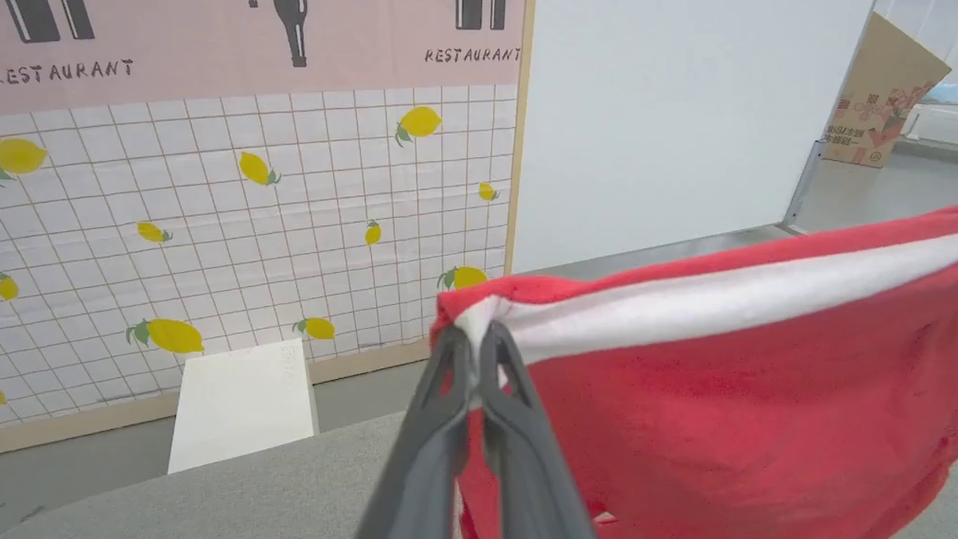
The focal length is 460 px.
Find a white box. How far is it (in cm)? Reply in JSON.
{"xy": [240, 402], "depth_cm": 81.8}
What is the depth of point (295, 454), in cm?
48.4
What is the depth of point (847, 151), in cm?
246.9
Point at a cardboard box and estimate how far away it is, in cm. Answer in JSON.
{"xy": [880, 95], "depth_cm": 221.8}
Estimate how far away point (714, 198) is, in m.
1.43
